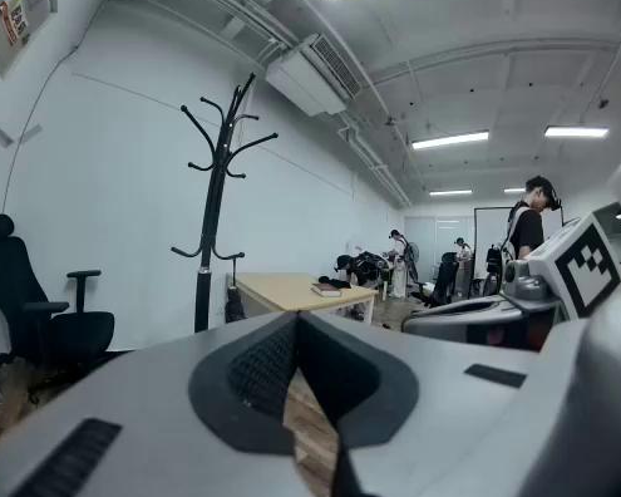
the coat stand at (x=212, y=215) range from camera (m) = 0.6
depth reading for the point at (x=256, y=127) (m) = 1.8
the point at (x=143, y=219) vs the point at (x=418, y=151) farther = point at (x=418, y=151)
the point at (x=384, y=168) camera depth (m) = 3.6
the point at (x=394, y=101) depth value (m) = 2.6
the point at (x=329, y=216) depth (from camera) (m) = 3.1
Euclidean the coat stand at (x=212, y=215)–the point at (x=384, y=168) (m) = 3.8
